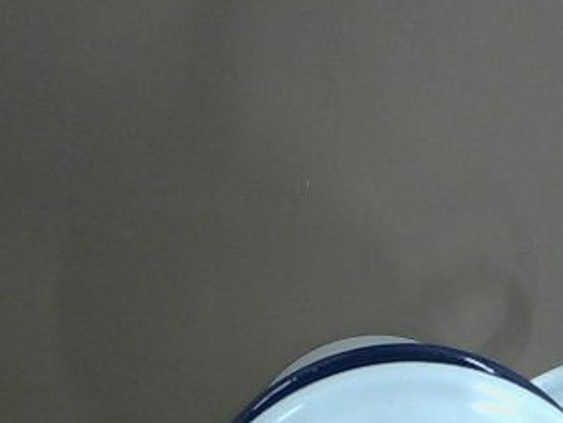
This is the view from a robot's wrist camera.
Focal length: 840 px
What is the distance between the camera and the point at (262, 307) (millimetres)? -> 301 mm.
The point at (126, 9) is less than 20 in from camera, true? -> Yes.
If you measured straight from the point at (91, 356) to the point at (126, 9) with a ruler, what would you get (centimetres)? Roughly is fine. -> 12 cm.
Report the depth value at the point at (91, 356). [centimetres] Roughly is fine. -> 30 cm.
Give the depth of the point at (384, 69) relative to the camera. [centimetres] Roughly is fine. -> 30 cm.
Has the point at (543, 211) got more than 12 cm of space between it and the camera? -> Yes.
